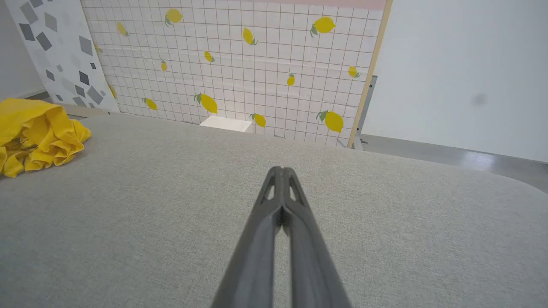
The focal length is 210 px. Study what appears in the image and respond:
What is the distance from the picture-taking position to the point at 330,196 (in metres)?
0.31

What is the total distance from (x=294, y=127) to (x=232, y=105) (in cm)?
31.2

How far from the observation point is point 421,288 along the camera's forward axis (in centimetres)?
20.8

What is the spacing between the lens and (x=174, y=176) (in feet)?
1.07

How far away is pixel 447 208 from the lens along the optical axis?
0.994 ft

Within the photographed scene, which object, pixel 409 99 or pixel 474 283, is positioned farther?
pixel 409 99

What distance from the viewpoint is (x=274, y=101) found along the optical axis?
93.8 cm

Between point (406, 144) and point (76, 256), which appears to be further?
point (406, 144)

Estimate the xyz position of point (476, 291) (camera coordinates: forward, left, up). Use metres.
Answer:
(0.207, -0.210, -0.144)

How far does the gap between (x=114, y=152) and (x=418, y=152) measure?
1.26m

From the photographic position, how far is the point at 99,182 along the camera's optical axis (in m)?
0.31

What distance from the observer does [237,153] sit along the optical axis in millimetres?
389

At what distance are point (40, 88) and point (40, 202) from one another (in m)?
1.88

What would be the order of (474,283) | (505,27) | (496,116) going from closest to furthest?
1. (474,283)
2. (505,27)
3. (496,116)

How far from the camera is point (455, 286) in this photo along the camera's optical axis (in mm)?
210

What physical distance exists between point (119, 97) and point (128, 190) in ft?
3.68

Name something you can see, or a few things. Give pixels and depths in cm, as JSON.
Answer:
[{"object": "garment", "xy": [39, 132], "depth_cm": 33.3}]

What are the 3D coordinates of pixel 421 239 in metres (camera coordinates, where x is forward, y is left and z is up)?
(0.255, -0.180, -0.105)
